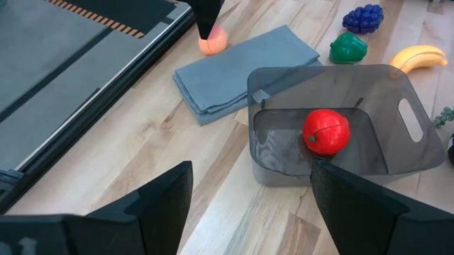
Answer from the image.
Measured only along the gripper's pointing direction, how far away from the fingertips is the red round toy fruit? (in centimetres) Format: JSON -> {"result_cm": 17.1}
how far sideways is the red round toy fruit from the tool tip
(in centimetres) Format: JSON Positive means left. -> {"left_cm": -10.8}
